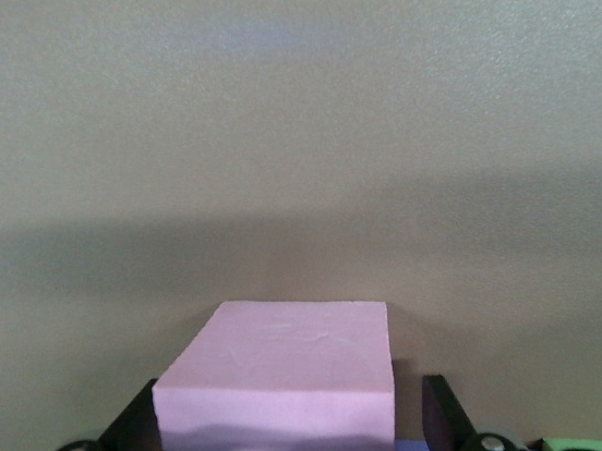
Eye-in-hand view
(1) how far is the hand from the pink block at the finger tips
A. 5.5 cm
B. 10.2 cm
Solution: A. 5.5 cm
